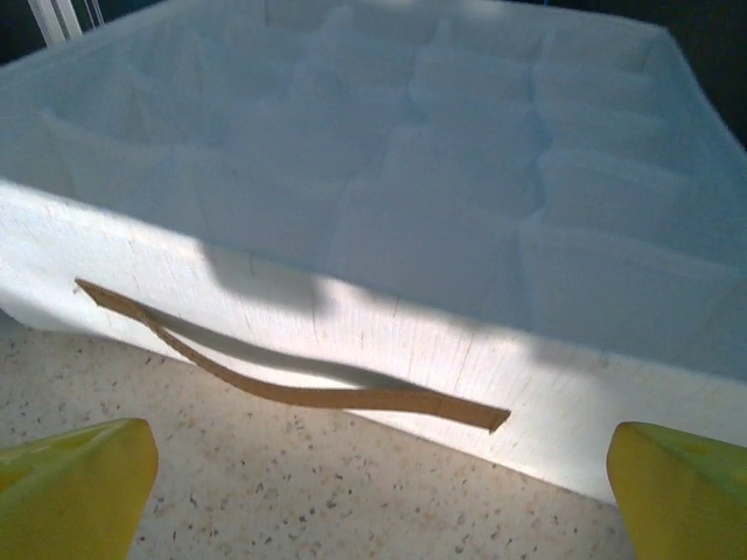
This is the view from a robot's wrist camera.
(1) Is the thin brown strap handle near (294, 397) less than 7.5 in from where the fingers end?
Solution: yes
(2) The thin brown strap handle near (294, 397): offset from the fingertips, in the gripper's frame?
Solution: 1.3 in to the left, 1.9 in down, 2.7 in forward
